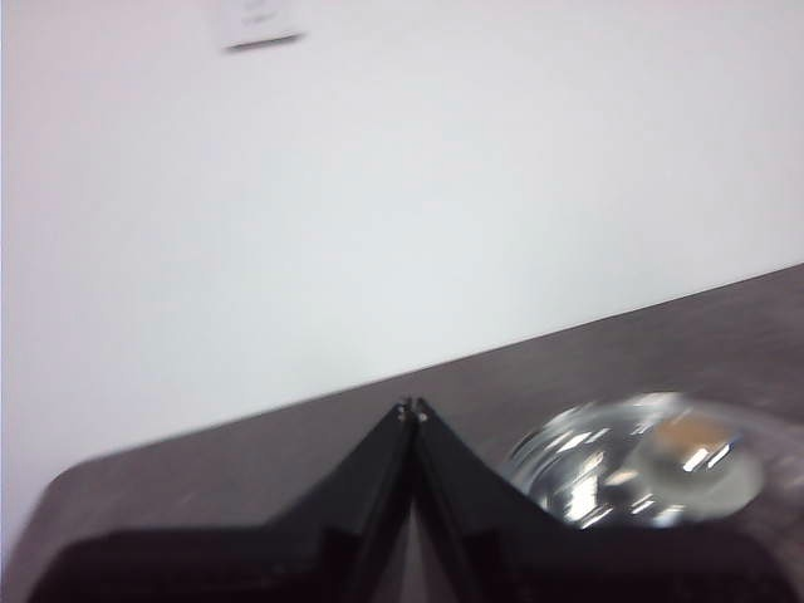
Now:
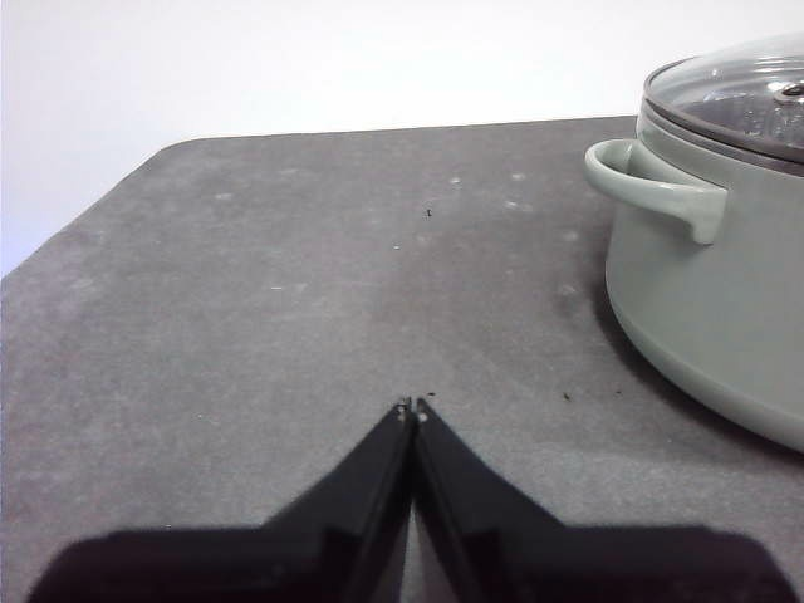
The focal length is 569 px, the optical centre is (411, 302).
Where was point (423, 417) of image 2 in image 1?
on the gripper
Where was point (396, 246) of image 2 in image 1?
out of view
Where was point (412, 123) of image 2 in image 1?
[291, 405]
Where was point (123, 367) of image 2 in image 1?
out of view
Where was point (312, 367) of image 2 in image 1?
out of view
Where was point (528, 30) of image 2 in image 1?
[376, 316]
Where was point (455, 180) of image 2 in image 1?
hidden
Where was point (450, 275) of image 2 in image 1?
out of view
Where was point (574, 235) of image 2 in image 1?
hidden
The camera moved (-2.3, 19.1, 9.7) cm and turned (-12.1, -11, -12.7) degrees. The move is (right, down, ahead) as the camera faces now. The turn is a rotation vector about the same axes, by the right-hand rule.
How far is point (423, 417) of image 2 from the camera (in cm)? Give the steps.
In image 1: it moves with the camera, so can't triangulate
Depth ≈ 11.9 cm
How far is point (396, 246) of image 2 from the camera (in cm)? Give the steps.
In image 1: out of view, so can't triangulate
Depth ≈ 47.8 cm
